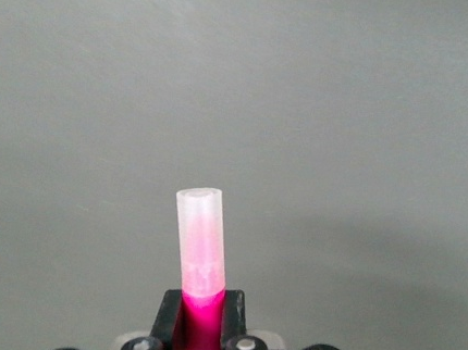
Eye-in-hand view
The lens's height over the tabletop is 39.5 cm.
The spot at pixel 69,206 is 0.0 cm above the tabletop.
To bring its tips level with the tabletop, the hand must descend 24.6 cm.
